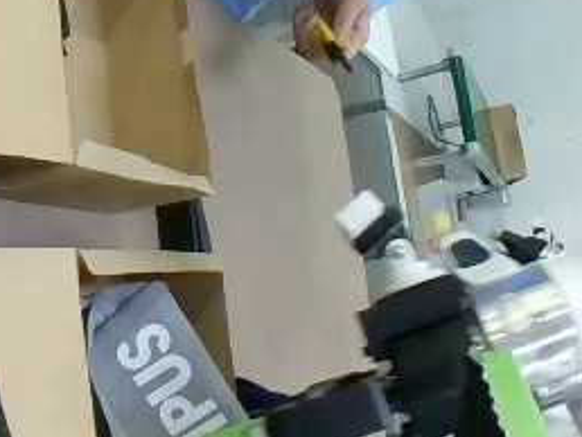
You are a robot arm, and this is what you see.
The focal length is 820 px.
How far away does the surface at (416, 91) sit from the point where this was shot, in inches? Answer: 93.4 inches
How far from the surface at (12, 30) is the surface at (486, 172), in inches? Answer: 88.2 inches
Looking at this photo, what's the depth of the surface at (465, 282), in inches? Answer: 18.4 inches
How long would a straight line from the surface at (28, 253) to the surface at (465, 282) be, in inches? Answer: 9.6 inches
Which is the more distant of the surface at (486, 172) and the surface at (197, 311)? Answer: The surface at (486, 172)
Estimate how far from the lens the surface at (28, 253) is. I need it in inches. Answer: 15.4 inches
What's the range from the camera to the surface at (41, 120), in inches? Answer: 16.3 inches
